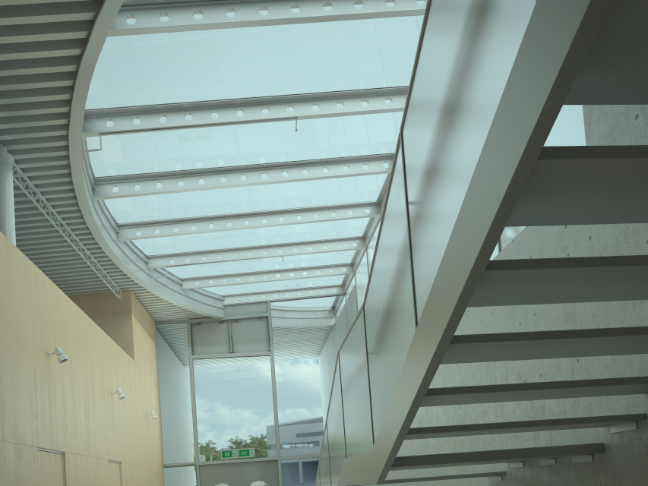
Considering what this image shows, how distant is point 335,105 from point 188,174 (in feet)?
8.41

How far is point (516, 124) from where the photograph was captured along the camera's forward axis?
76.1 inches

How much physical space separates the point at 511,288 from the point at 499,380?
12.3ft

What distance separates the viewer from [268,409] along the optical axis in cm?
1554

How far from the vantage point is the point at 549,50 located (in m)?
1.75

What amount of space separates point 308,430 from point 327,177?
7508 millimetres

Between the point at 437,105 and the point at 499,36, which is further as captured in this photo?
the point at 437,105

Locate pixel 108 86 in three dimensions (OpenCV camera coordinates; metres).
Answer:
(-2.32, -1.58, 7.86)

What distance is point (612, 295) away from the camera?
111 inches

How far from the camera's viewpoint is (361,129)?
954 cm

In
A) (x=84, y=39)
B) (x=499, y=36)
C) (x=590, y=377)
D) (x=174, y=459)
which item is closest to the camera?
(x=499, y=36)

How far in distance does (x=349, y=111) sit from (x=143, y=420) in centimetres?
777

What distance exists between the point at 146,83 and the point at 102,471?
527cm

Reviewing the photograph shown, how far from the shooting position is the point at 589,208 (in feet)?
7.66

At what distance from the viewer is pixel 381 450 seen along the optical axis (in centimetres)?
385

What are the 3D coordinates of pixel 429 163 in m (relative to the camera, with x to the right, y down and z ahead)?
(0.44, -0.31, 2.89)

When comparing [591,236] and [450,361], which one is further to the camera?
[591,236]

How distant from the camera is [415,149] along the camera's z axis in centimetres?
314

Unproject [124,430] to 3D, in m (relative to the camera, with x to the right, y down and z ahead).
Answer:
(-3.52, 3.18, 10.98)

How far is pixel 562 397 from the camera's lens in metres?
3.66

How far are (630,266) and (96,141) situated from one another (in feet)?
25.1

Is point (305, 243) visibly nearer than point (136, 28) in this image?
No

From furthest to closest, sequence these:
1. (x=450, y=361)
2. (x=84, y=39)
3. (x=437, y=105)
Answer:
(x=84, y=39), (x=450, y=361), (x=437, y=105)
